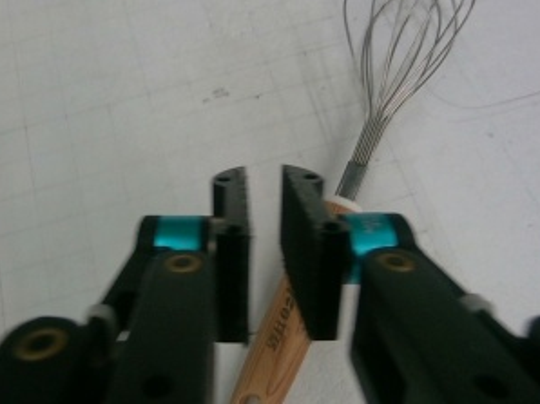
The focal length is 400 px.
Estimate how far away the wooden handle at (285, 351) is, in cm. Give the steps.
Actual span ~ 2.1 cm
Edges: (256, 339), (303, 358)
Apparent span = sqrt((303 - 256)**2 + (358 - 339)**2) = 51 px
Depth = focal length * actual span / apparent span = 400 * 2.1 / 51 = 16.5 cm
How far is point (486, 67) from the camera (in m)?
0.224
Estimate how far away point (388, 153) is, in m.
0.210
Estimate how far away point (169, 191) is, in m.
0.207
